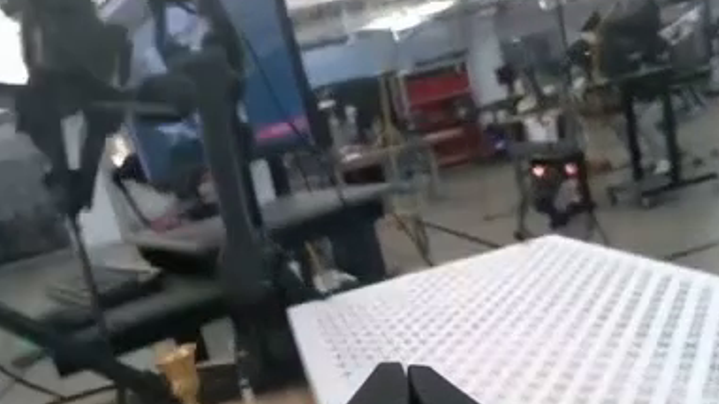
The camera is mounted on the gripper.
Query: Would the white perforated platform mostly fit inside a crop of the image's right half?
Result: yes
Query: If you read the photo like a line of Hebrew text, does the white perforated platform come after or before the middle?
Result: before
Query: Which way, right or left, should you tell someone standing behind the camera and facing the same way to turn so the gold holder @ (178, 365) is straight ahead?
Result: left
